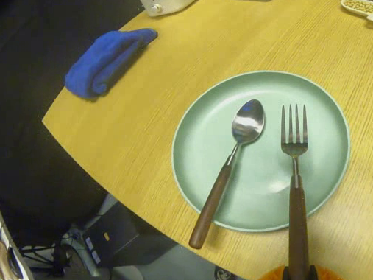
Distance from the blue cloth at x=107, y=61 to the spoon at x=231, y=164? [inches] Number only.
14.1
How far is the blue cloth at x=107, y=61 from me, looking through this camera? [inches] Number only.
17.7
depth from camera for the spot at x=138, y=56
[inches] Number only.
20.5
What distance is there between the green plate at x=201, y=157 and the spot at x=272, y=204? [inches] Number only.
4.4
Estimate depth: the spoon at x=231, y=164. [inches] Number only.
10.5
